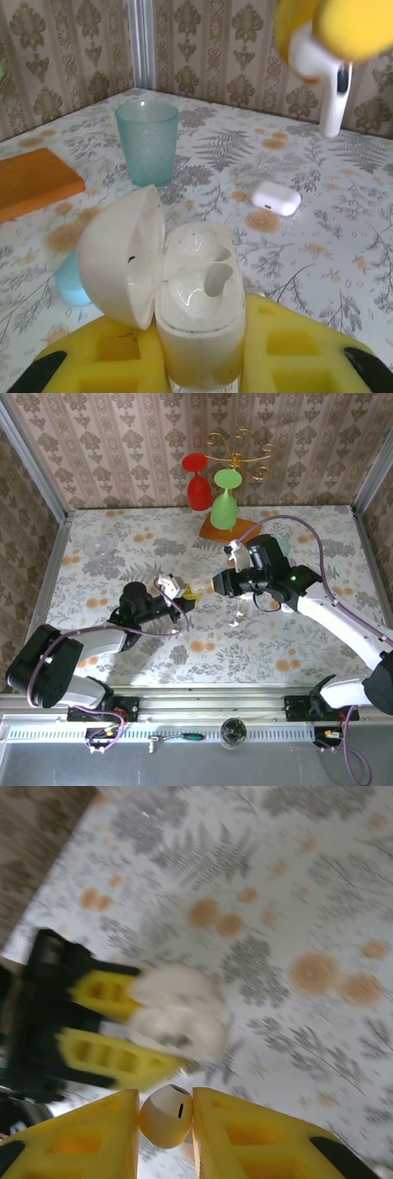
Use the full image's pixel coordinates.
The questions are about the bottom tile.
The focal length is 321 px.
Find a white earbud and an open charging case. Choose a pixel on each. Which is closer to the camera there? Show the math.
White earbud: pixel (167, 1116), depth ≈ 8.4 cm
Open charging case: pixel (176, 1019), depth ≈ 15.1 cm
Depths: 8.4 < 15.1
Closer to the camera: white earbud
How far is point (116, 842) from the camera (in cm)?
51.8
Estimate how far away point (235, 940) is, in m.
0.351
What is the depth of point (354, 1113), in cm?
25.0
